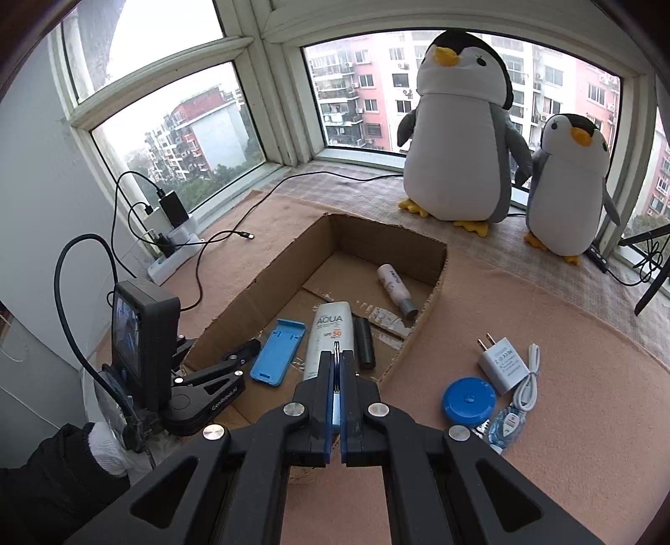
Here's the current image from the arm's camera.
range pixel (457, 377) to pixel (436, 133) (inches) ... 12.0
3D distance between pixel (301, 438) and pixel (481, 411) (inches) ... 7.2
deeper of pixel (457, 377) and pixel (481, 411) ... pixel (457, 377)
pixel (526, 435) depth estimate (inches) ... 6.5
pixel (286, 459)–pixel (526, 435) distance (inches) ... 9.4
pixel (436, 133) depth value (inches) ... 11.3
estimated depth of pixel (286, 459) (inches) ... 2.4
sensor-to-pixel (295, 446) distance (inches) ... 2.6
